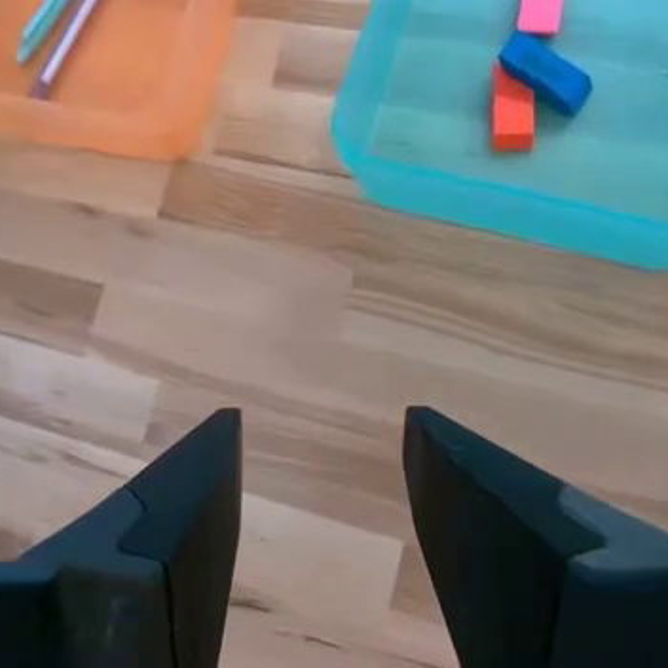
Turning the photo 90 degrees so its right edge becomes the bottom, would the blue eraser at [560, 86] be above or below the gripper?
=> below
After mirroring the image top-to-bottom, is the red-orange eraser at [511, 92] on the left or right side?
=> right
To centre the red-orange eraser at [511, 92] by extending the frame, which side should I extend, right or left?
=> right
